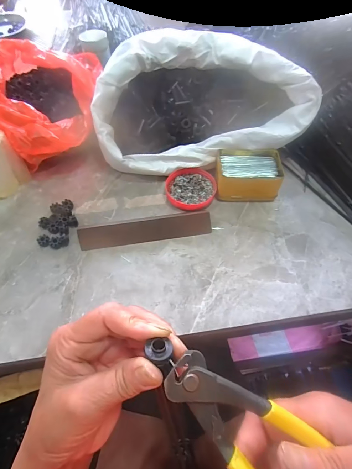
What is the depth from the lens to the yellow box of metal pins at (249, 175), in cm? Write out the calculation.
Opposite edges: (215, 175), (284, 175)
Real size across the view ≈ 12.6 cm
Size in pixels = 284 - 215 = 69 px
Focal length ≈ 280 px
Depth = focal length × real size / size in pixels = 280 × 12.6 / 69 = 51.1 cm
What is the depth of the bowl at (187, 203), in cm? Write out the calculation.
Opposite edges: (165, 189), (216, 189)
Real size across the view ≈ 9.6 cm
Size in pixels = 216 - 165 = 51 px
Depth = focal length × real size / size in pixels = 280 × 9.6 / 51 = 52.7 cm
